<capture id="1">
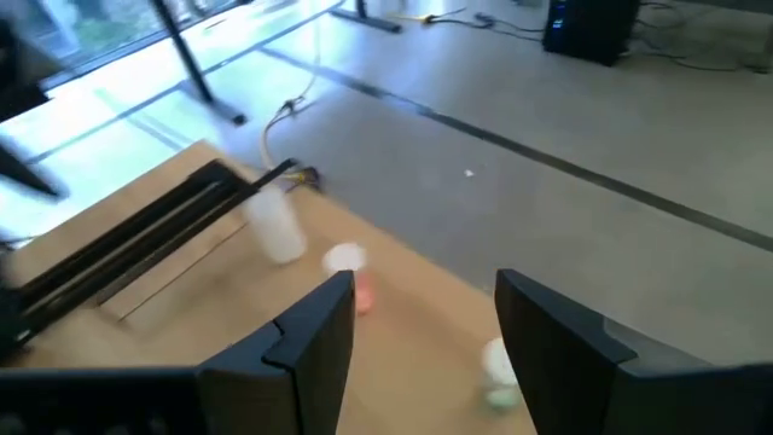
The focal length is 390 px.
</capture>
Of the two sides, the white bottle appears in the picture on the left.
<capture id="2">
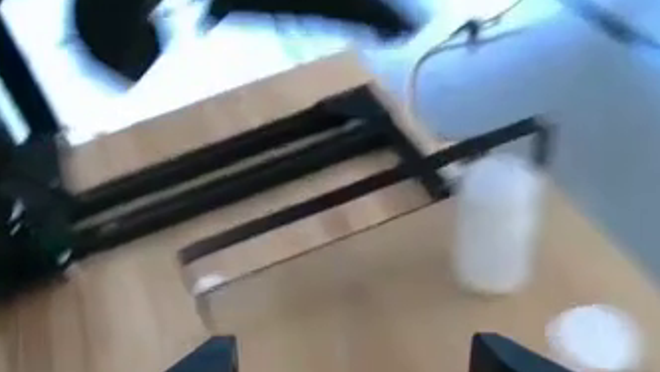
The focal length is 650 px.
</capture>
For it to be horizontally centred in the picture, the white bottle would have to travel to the left.
